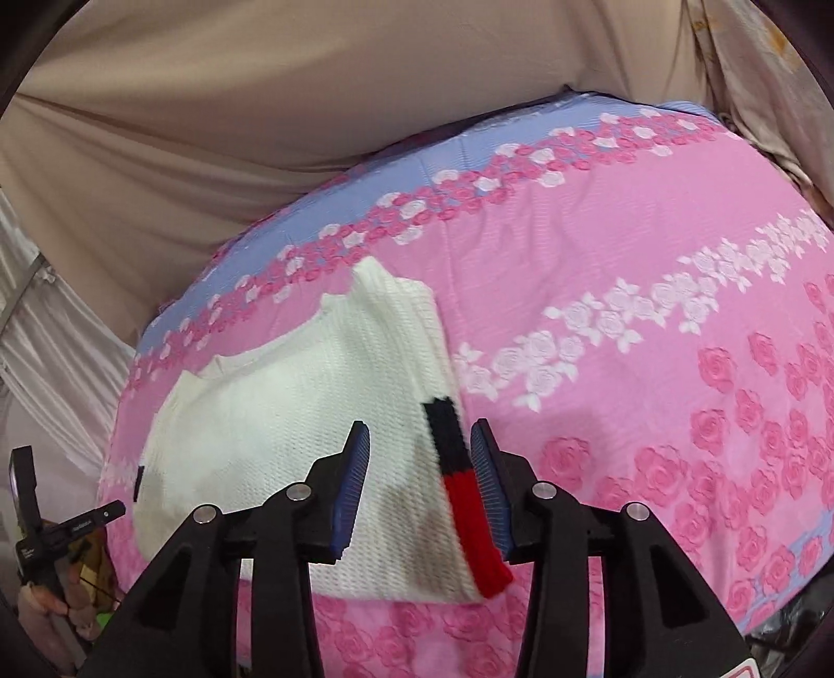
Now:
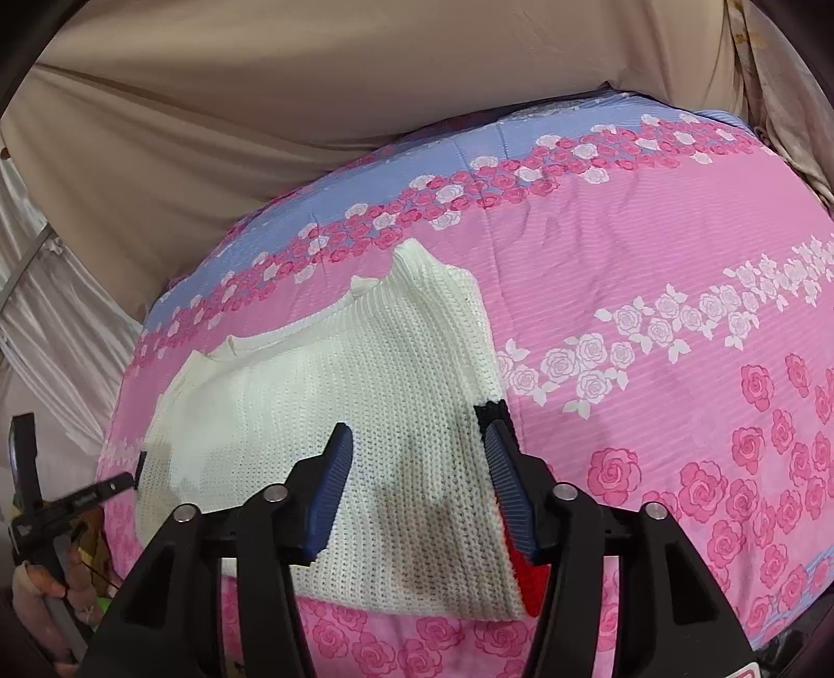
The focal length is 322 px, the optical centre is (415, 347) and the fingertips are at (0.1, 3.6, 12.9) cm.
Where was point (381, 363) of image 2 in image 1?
[345, 371]
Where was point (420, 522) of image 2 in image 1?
[381, 512]
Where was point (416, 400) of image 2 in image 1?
[374, 402]
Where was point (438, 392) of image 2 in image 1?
[393, 393]
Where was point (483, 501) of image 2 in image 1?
[434, 489]
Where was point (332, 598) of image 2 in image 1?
[314, 588]
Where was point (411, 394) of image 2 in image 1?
[370, 396]
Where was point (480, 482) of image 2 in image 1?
[430, 472]
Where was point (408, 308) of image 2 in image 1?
[366, 320]
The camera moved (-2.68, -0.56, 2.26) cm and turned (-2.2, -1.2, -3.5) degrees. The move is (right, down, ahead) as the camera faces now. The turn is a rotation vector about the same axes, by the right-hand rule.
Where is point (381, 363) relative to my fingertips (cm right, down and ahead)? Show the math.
In image 1: (345, 371)
Lens distortion: small
Without the rotation = (345, 371) rotated by (2.2, 1.2, 3.5) degrees = (351, 354)
Parallax in x = 351 − 381 = -30 px
Pixels from centre = 351 − 415 = -64 px
Depth = (focal length × move right − pixels from centre × move ahead) / parallax = (322 × (-2.68) − (-64) × 2.26) / (-30) = (-862.96 − (-144.64)) / (-30) = -718.32 / (-30) = 23.9 cm
Right of the camera = (x − centre x) × depth / focal length = (381 − 415) × 23.9 / 322 = -2.5 cm
Down from the camera = (y − centre y) × depth / focal length = (363 − 347) × 23.9 / 322 = 1.2 cm
From the fingertips = (right, down, depth) − fingertips = (-2.5, 1.2, 23.9) − (0.1, 3.6, 12.9) = (-2.6, -2.4, 11.0) cm
Between the fingers? no
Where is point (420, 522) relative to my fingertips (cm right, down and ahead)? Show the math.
In image 1: (381, 512)
Lens distortion: too large to triangulate
Depth ≈ 16.8 cm
Right of the camera ≈ 0.3 cm
Down from the camera ≈ 10.2 cm
From the fingertips = (right, down, depth) − fingertips = (0.3, 10.2, 16.8) − (0.1, 3.6, 12.9) = (0.2, 6.6, 3.9) cm
Between the fingers? no
